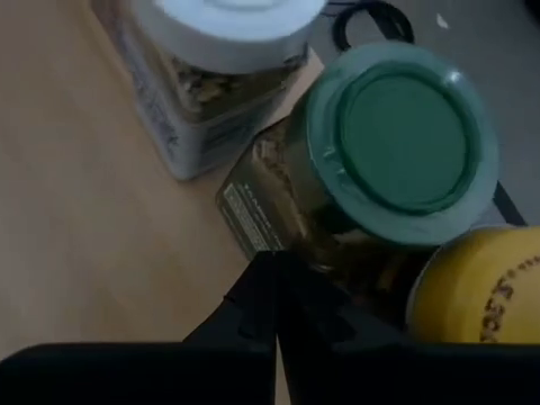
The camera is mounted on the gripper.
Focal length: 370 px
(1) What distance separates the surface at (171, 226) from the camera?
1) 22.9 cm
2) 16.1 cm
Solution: 2
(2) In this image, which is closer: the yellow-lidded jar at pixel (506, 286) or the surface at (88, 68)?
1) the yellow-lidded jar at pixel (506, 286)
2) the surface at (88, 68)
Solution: 1
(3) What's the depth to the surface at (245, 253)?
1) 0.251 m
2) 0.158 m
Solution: 2
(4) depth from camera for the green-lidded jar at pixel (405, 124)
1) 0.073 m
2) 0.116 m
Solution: 1
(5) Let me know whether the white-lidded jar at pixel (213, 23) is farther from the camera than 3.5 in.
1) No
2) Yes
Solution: 1
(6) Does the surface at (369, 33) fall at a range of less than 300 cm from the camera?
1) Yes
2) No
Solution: 1
